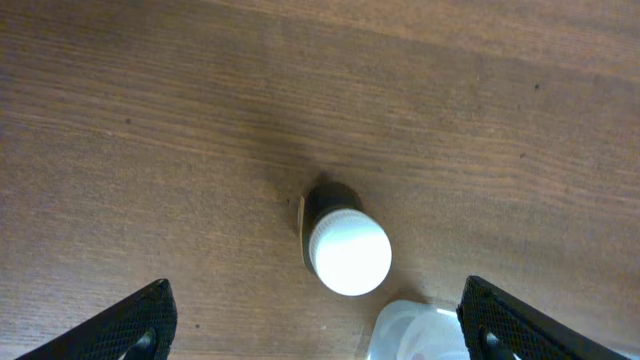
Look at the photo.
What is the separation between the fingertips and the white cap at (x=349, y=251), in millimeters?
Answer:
approx 27 millimeters
